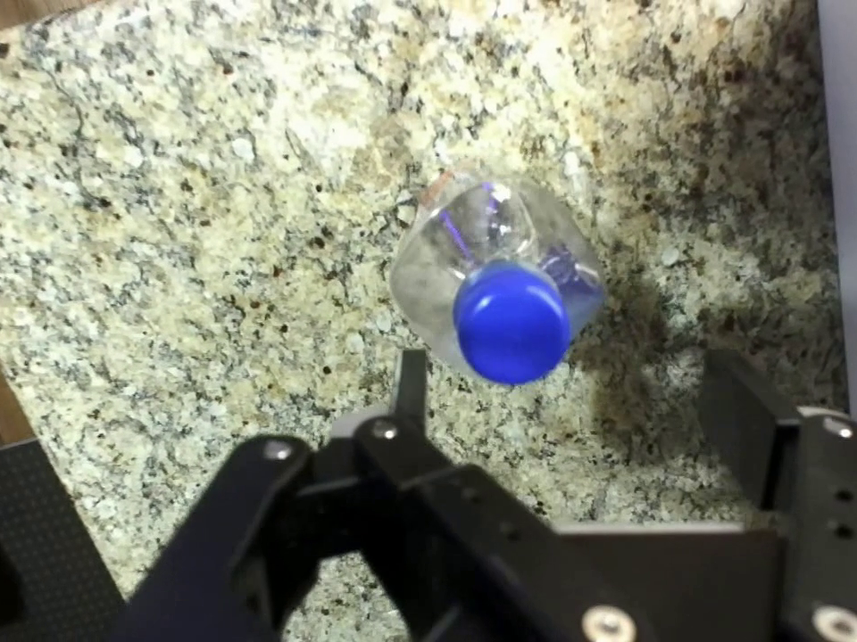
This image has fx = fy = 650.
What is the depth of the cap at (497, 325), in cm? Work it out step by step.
Actual span: about 2.9 cm
Edges: (457, 336), (566, 309)
Span in pixels = sqrt((566 - 457)^2 + (336 - 309)^2) = 112 px
Distance from the camera = focal length * actual span / span in pixels = 650 * 2.9 / 112 = 16.8 cm
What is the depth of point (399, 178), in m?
0.34
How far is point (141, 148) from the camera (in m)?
0.33
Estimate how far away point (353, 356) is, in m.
0.36
